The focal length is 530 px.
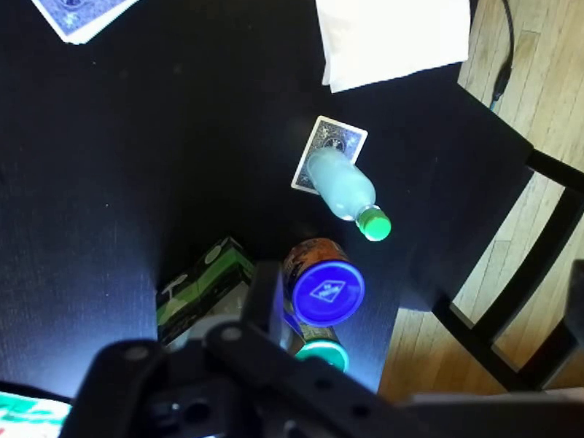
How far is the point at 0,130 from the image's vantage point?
52.3 cm

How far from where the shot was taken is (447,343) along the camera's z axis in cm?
207.7

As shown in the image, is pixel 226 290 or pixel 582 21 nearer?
pixel 226 290

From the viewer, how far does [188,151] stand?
0.579 m

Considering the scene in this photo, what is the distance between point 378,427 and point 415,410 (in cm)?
1.3

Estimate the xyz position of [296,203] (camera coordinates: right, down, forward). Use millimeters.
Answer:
(6, -18, 641)

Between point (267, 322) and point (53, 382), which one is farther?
point (53, 382)

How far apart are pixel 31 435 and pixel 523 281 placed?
2.924ft

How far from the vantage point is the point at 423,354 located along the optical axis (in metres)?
2.070

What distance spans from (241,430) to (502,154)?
40.36 inches

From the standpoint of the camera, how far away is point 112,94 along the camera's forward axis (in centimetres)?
53.5

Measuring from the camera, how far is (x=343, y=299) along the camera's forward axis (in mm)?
659

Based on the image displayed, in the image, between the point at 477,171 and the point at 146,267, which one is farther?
the point at 477,171

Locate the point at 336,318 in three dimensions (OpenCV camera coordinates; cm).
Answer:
(5.6, 12.4, 66.3)

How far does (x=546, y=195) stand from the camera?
6.399ft

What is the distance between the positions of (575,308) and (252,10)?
1.531 ft

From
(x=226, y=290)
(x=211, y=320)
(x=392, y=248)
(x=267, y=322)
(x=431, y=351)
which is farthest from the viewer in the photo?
(x=431, y=351)

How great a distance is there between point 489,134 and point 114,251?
2.381ft

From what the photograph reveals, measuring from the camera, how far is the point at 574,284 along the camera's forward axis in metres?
0.152

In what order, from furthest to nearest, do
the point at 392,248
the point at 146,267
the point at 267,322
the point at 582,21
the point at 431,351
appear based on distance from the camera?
the point at 431,351 → the point at 582,21 → the point at 392,248 → the point at 146,267 → the point at 267,322

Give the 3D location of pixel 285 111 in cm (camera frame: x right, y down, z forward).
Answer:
(-0.6, -11.9, 58.9)

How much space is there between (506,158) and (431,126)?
461mm

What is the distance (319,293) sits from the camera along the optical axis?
649 mm
